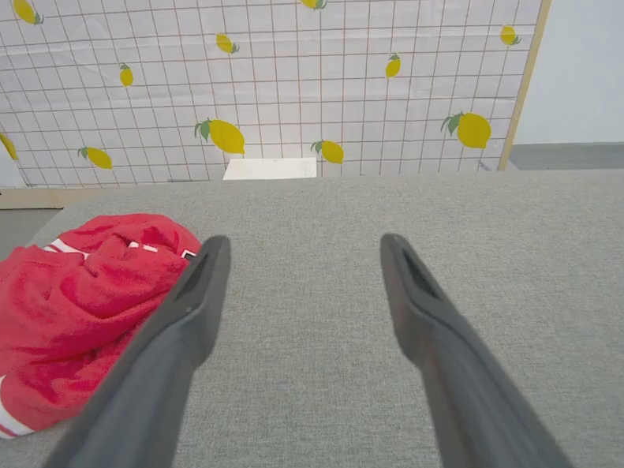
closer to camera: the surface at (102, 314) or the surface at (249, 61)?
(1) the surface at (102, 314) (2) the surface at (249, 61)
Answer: 1
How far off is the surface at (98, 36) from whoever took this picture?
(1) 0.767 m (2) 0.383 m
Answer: 1
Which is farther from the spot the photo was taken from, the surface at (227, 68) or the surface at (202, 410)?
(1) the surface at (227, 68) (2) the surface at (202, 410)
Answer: 1
